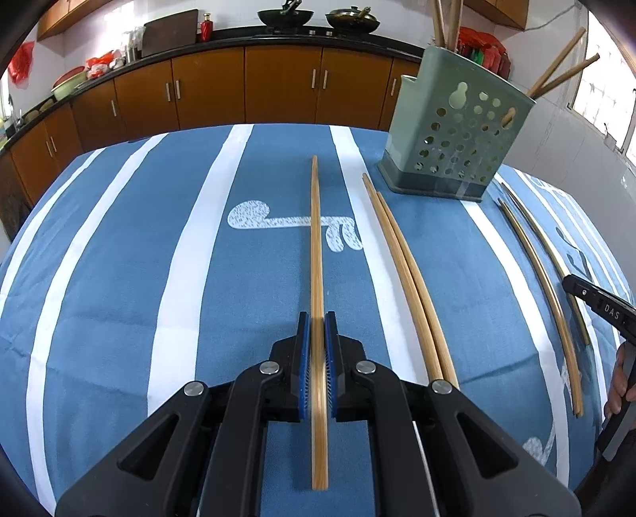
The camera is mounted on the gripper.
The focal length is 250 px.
> Seen from the camera, which is farther off, the point at (117, 319) or the point at (395, 450)? Return JSON.
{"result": "point at (117, 319)"}
> Do you think the point at (412, 103) or the point at (240, 166) is closer to the camera? Return JSON.
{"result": "point at (412, 103)"}
> The point at (263, 307) or the point at (508, 163): which one is nearer the camera? Return JSON.
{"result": "point at (263, 307)"}
> what is distance between the point at (473, 364) and the point at (263, 307)
I need it in mm. Return JSON.
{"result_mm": 135}
> what depth is the point at (473, 364) at
I need it in mm. Return JSON.
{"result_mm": 121}
